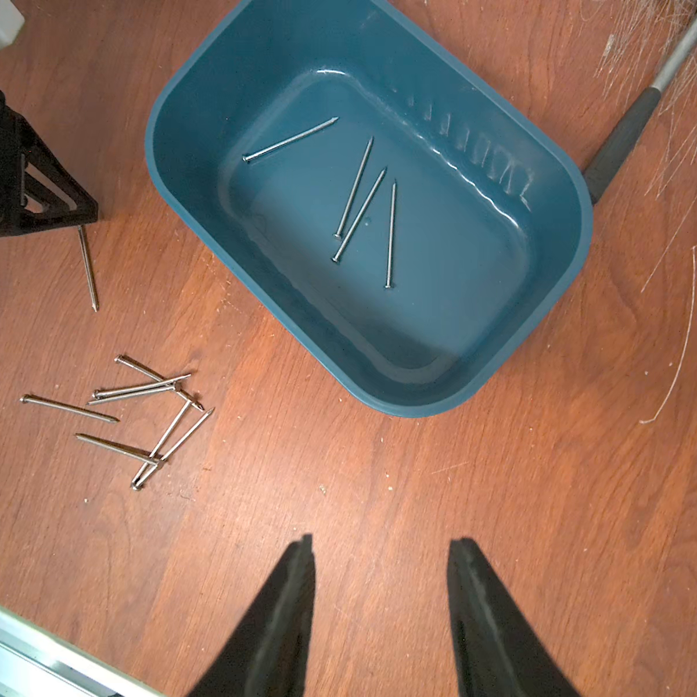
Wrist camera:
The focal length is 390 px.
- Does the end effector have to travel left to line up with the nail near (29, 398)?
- yes
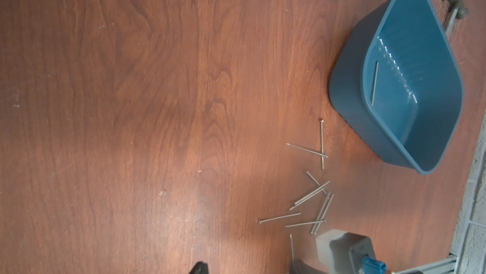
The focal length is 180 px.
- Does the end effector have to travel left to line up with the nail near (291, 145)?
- no
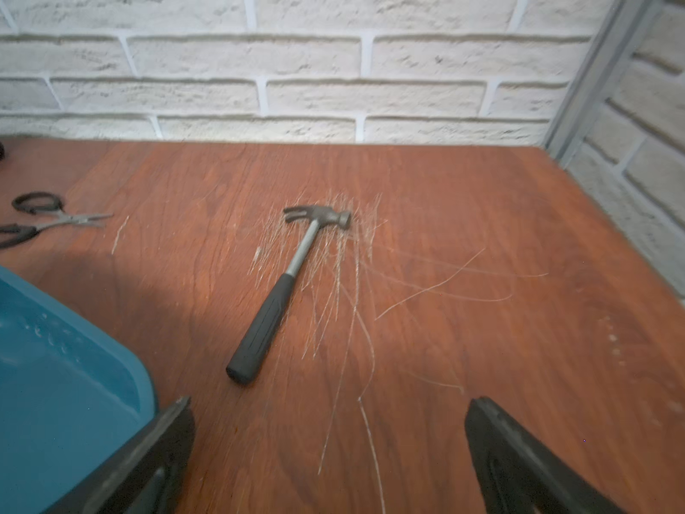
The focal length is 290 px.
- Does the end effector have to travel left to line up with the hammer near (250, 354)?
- yes
